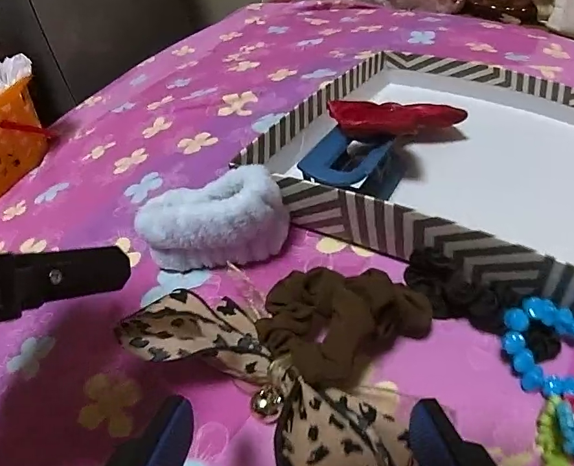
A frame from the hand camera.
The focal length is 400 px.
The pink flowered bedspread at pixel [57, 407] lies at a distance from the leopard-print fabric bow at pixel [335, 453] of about 16.3 centimetres.
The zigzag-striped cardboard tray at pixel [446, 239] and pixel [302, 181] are 7.9 centimetres apart.
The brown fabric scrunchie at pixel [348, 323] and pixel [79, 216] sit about 28.0 centimetres from each other.
